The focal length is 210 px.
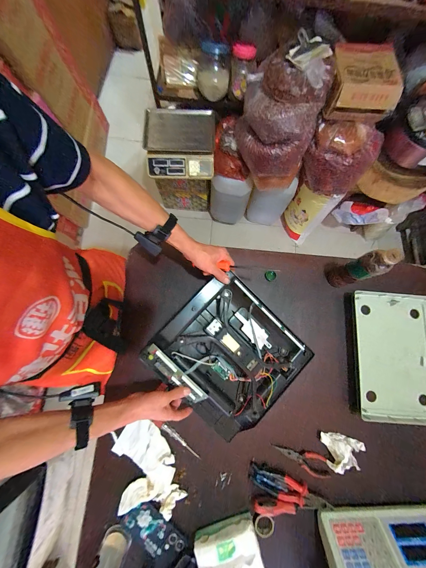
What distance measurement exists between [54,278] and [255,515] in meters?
0.709

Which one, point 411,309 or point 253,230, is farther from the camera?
point 253,230

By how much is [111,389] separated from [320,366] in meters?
0.582

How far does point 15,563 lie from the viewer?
860 millimetres

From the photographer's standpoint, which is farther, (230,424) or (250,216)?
(250,216)

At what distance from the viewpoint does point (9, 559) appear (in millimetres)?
857

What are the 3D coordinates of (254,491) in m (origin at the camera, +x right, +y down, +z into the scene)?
(0.102, 0.513, 0.525)

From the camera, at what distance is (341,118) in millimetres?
838

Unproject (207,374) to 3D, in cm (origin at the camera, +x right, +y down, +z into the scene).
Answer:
(-1.5, 23.5, 55.3)

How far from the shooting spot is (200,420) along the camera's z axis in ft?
1.858

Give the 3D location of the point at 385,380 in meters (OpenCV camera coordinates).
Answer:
(0.492, 0.275, 0.606)

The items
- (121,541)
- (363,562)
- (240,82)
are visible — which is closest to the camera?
(363,562)

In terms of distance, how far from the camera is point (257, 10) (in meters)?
0.835

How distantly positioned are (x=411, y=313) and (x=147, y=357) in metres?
0.782

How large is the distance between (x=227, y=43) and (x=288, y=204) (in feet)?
2.444

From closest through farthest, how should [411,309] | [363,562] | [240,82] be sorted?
[363,562] → [411,309] → [240,82]

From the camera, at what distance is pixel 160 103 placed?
107.5 centimetres

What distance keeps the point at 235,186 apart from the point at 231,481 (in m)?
1.151

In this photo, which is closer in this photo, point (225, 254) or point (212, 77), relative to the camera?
point (225, 254)

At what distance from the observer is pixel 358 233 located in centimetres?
151.5

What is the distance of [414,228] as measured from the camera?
1.440 meters

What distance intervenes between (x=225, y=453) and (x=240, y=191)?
3.577ft

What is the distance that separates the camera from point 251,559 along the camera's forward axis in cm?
44.9
